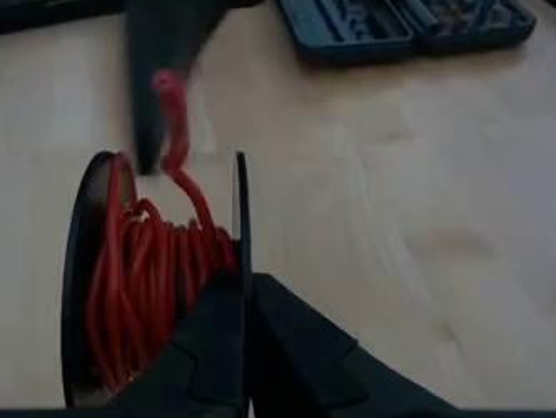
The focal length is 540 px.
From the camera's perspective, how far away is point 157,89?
0.08 m

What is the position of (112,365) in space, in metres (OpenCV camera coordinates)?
(-0.033, 0.031, 0.105)

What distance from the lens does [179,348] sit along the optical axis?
0.07 m

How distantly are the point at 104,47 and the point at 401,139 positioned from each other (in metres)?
0.27

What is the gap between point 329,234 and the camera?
0.32 m

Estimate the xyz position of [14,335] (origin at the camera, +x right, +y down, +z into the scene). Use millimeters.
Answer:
(-139, 67, 268)

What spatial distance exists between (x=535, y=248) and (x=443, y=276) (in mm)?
54

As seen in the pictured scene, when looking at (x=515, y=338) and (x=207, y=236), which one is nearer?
(x=207, y=236)

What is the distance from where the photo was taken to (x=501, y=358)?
26.7 cm

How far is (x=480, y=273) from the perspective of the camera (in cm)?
30.0

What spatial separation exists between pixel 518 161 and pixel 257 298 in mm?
306

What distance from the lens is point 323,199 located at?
1.098 ft

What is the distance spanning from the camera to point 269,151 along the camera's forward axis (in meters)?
0.36

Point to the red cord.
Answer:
(142, 273)

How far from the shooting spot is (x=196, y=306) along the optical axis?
0.289 ft

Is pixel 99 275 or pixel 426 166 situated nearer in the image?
pixel 99 275

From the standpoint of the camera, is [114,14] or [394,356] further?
[114,14]

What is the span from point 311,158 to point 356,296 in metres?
0.11
